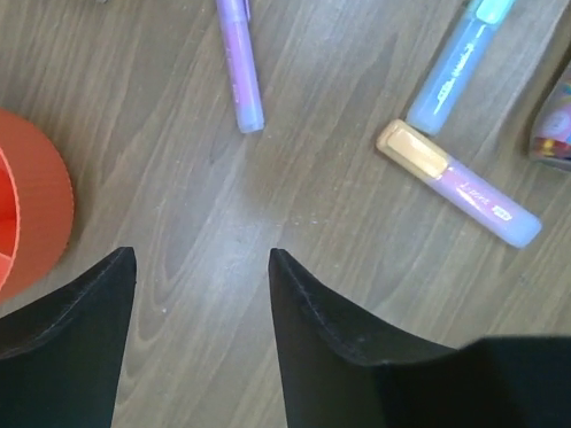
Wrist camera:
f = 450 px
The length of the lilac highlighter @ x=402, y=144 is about 11.8 centimeters.
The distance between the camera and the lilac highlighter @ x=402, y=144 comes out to 29.2 centimeters.
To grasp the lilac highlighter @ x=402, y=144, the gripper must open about 2.2 centimeters.
